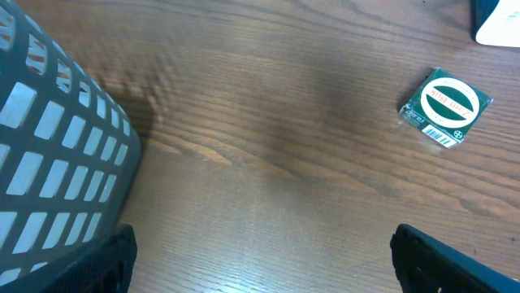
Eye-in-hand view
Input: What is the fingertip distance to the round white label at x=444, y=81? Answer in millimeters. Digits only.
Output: 289
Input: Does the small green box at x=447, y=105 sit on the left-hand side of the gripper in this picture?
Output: No
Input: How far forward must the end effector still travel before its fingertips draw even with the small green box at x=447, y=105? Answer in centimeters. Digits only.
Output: 19
